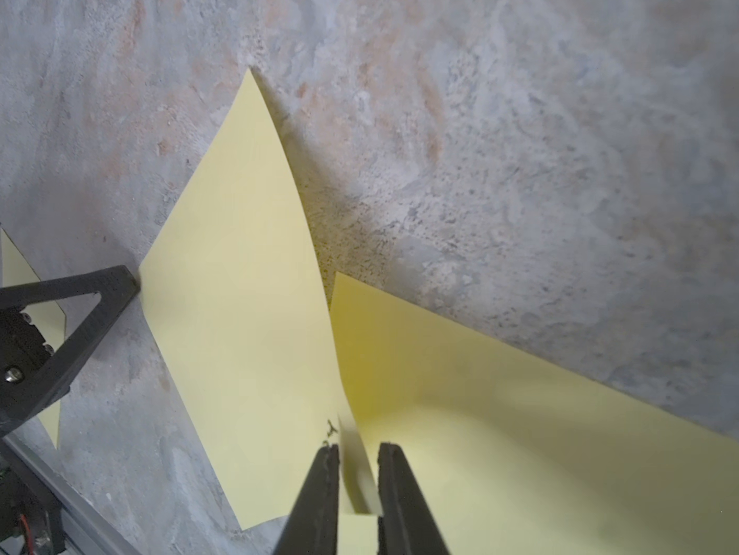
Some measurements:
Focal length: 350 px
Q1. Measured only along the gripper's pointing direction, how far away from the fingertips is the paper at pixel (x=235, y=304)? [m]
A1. ~0.072 meters.

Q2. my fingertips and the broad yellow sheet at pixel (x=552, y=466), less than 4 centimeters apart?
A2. No.

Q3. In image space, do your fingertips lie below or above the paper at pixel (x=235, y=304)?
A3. Below.

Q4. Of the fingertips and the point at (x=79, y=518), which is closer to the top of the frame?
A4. The fingertips.

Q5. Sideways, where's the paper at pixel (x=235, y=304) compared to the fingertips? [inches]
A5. Left by 2.2 inches.

